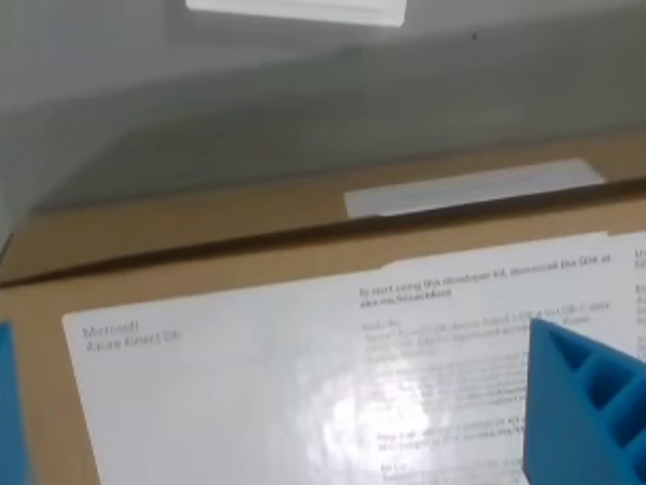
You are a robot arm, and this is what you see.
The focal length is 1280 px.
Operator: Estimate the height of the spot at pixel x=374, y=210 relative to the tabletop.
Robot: About 54mm.
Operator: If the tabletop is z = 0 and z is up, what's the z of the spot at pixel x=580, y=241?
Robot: About 61mm.
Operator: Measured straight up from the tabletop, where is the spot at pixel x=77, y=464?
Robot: About 62mm.
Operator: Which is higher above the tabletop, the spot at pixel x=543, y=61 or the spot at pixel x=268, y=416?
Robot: The spot at pixel x=268, y=416.
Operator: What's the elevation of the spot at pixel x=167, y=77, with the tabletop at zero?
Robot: About 0mm.
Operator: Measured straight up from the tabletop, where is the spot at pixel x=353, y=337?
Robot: About 62mm.
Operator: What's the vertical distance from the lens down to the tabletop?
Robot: About 406mm.
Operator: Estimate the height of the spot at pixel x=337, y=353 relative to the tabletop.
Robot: About 62mm.
